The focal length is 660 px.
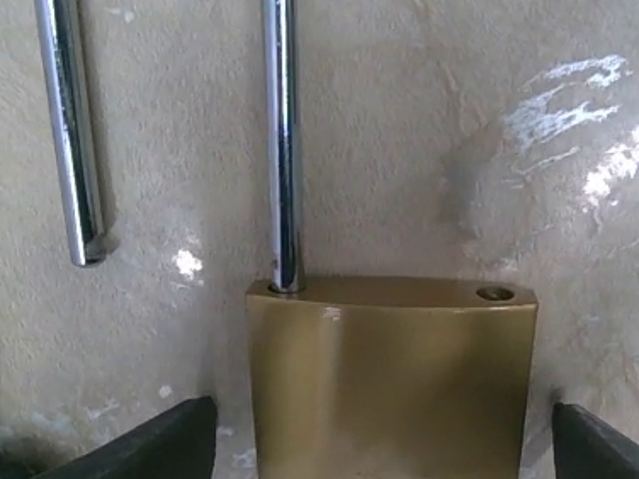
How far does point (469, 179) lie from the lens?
5.11 inches

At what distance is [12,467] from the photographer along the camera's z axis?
159mm

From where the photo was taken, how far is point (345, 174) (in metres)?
0.133

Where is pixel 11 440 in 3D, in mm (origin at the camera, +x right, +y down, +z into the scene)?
(-71, 47, 161)

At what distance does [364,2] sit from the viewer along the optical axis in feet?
0.403

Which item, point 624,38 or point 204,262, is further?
point 204,262

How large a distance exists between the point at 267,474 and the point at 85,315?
0.170ft

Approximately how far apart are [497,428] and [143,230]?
0.270 ft

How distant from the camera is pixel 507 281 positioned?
0.135m

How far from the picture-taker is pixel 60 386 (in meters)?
0.155

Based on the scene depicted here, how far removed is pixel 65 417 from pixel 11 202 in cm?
5.0

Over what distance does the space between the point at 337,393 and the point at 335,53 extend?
6.4 cm

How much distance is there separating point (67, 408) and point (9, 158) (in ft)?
0.185

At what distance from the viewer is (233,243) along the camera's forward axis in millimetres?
140

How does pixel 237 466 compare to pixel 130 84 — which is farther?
pixel 237 466

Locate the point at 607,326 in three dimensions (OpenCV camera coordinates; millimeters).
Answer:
(62, 19, 135)

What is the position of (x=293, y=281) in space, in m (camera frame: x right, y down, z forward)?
(-0.005, 0.008, 0.134)

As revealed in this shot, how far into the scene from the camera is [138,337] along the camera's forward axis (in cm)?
14.9

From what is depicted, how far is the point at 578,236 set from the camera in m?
0.130

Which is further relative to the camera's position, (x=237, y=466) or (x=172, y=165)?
(x=237, y=466)

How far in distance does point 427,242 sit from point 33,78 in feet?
0.264
